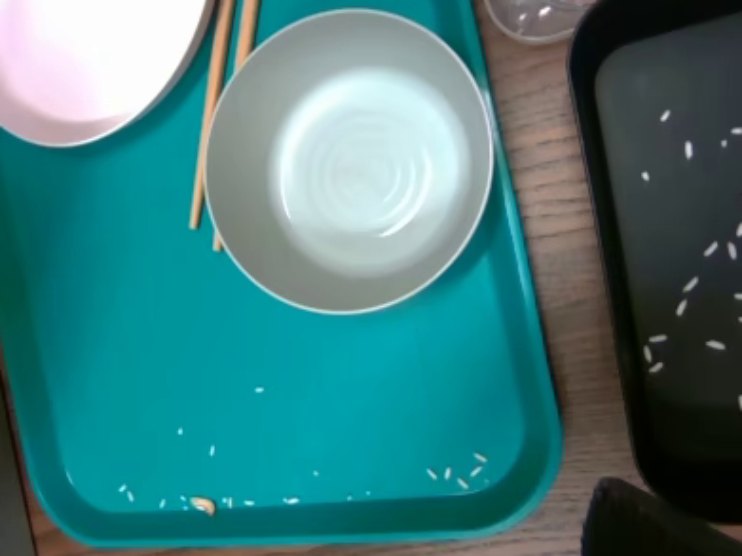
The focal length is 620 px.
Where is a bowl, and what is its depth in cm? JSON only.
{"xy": [350, 137], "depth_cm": 28.4}
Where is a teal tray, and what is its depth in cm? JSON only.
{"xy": [222, 397], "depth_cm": 32.7}
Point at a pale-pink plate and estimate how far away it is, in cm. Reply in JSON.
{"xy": [78, 18], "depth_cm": 34.7}
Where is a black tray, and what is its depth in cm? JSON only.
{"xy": [691, 37], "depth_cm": 23.0}
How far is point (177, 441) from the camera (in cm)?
34.1
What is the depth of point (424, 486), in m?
0.29
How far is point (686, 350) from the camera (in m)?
0.24
